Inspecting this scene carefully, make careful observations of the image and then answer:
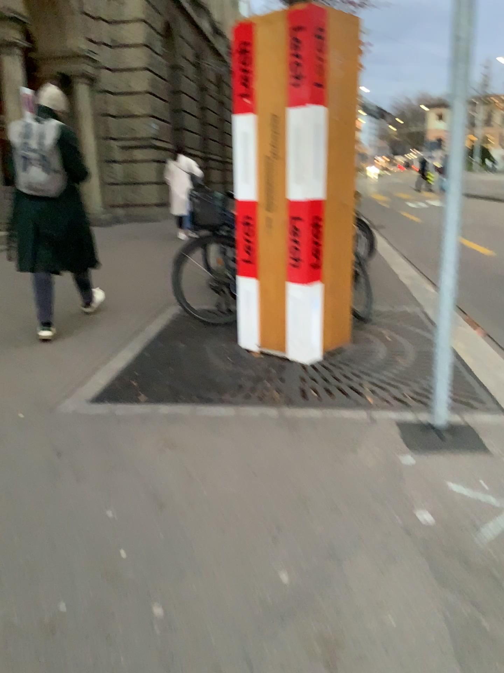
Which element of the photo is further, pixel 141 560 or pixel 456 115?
pixel 456 115

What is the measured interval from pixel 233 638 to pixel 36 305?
3114 millimetres

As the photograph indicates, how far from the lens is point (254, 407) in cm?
284

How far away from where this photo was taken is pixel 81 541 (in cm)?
181

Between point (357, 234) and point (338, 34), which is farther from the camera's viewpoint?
point (357, 234)

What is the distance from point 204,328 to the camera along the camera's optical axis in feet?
14.1

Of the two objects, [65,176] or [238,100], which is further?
[65,176]

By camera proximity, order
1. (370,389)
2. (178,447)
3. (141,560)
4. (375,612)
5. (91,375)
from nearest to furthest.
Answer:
(375,612) < (141,560) < (178,447) < (370,389) < (91,375)

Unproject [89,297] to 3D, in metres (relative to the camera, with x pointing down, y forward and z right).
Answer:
(-0.26, 4.50, -1.31)

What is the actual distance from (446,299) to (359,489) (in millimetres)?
851

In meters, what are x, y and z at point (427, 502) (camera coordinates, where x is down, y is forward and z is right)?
(0.62, 2.00, 0.64)

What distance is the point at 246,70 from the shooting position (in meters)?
3.33

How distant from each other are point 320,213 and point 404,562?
82.6 inches

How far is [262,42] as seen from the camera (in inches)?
127

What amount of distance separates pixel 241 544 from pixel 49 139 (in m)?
3.14

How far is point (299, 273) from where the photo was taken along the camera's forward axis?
3414 millimetres

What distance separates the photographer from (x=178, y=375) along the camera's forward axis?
3.33 metres

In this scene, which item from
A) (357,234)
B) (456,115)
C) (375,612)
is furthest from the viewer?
(357,234)

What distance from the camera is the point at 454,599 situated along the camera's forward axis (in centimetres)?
154

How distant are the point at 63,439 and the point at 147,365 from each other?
103cm

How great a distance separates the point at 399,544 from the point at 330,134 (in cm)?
230

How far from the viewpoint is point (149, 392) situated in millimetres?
3086

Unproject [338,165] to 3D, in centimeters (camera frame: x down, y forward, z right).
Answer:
(-95, 325, 51)
